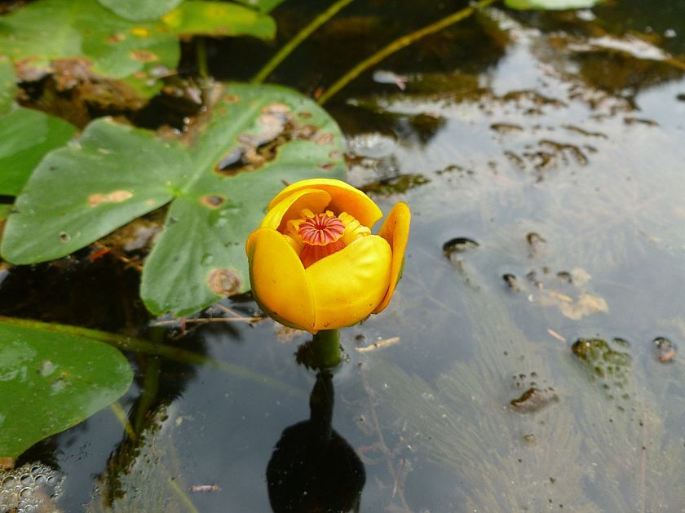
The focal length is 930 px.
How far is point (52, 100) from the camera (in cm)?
40.3
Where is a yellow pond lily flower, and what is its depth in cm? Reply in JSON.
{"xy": [325, 255], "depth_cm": 26.6}
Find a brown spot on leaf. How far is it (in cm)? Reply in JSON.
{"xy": [109, 197], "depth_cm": 33.3}
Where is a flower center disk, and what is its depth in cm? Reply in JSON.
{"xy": [320, 237], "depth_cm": 25.7}
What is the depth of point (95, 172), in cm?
34.0
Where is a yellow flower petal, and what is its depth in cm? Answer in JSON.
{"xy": [338, 199], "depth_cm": 27.6}
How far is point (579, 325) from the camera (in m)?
0.326
